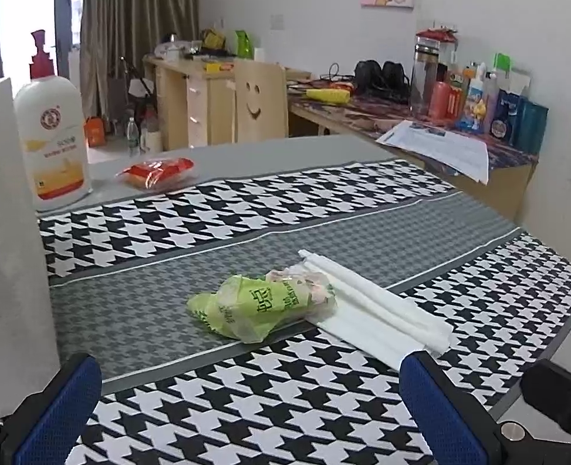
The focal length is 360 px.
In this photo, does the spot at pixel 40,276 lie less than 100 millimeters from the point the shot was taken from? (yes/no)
No
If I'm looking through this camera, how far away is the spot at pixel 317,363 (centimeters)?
It's roughly 20.7 centimeters from the lens.
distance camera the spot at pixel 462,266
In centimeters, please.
Around 31.1 centimeters.
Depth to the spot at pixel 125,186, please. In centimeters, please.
The spot at pixel 125,186 sits about 39.3 centimeters away.
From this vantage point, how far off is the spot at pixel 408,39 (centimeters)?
115.6 centimeters, roughly.
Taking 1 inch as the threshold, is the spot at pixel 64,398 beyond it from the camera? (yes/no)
Yes
